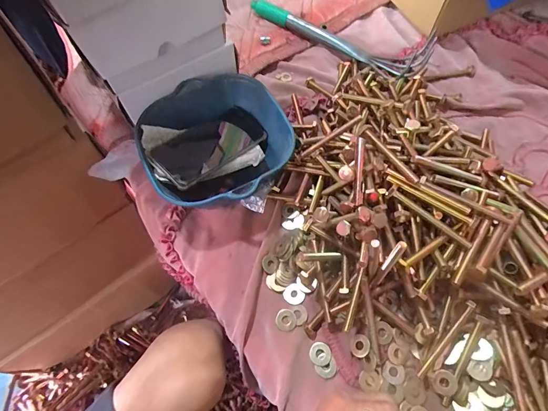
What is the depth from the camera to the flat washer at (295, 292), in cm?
41.7
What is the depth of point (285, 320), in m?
0.402
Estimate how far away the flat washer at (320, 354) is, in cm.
38.9
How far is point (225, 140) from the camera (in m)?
0.423
